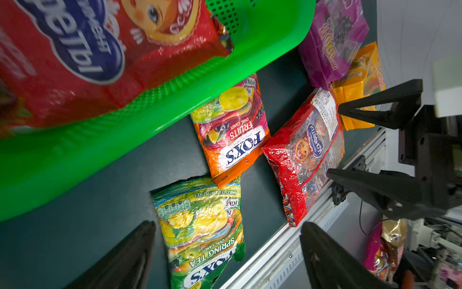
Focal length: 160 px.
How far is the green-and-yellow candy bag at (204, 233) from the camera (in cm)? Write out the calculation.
Real span ~ 11.7 cm
Edges: (164, 242), (242, 225)
Span in pixels = sqrt((242 - 164)**2 + (242 - 225)**2) = 80 px
Distance from the camera = focal length * real span / span in pixels = 160 * 11.7 / 80 = 23.4 cm
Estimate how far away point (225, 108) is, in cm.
22.3
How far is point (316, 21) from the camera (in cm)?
26.2
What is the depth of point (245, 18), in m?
0.243
